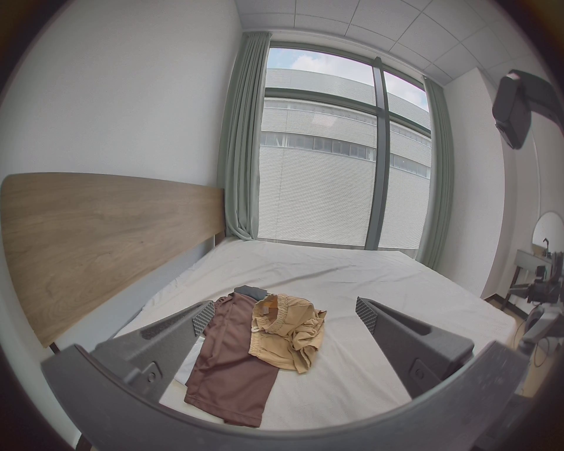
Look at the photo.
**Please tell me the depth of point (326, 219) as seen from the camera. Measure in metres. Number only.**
1.576

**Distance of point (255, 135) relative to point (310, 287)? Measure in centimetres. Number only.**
132.0

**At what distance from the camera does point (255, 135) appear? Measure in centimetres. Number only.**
126.4

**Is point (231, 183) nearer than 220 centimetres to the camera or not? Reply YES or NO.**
YES

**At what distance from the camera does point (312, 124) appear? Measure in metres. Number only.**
1.416

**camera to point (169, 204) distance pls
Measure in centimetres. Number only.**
64.6

